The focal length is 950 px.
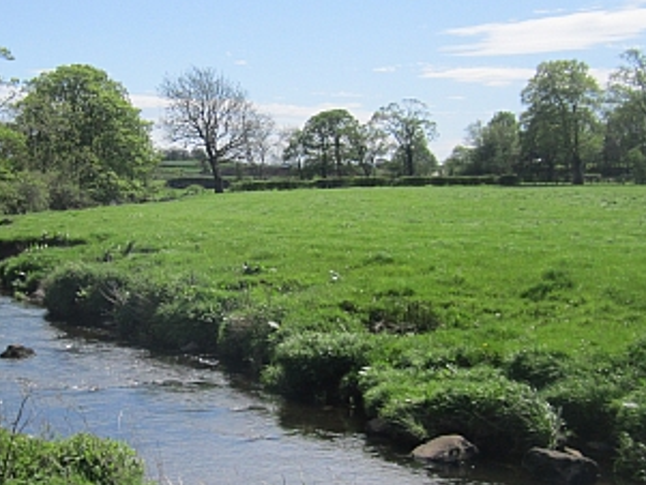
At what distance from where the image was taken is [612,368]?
1639 centimetres

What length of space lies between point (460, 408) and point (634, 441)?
2.60m

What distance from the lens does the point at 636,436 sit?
1435 cm

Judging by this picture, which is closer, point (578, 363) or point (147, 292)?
point (578, 363)

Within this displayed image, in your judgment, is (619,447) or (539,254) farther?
(539,254)

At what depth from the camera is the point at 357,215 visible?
43827mm

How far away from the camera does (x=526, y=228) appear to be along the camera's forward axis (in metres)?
34.0

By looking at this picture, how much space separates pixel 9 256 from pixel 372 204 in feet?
67.0

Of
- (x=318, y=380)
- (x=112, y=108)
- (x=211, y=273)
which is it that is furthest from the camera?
(x=112, y=108)

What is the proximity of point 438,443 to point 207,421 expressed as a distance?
13.2ft

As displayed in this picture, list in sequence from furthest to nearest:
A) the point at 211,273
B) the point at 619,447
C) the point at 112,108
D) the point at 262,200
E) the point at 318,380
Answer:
the point at 112,108, the point at 262,200, the point at 211,273, the point at 318,380, the point at 619,447

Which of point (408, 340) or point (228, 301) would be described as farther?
point (228, 301)

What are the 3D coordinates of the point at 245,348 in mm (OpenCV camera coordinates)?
(-1705, 2343, 20872)

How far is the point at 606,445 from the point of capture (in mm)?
14750

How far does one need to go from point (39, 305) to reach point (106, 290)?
12.9 feet

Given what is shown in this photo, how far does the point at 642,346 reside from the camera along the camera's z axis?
16.9 m

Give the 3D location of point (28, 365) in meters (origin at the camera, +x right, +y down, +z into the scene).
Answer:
(-6.40, 2.69, 20.13)

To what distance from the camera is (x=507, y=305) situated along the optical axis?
2101 cm

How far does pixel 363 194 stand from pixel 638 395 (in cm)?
4952

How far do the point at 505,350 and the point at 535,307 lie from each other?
324 centimetres

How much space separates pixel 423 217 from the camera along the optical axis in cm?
4095

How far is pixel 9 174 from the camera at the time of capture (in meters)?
60.0

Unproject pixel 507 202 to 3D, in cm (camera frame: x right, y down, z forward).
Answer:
(923, -197, 4977)
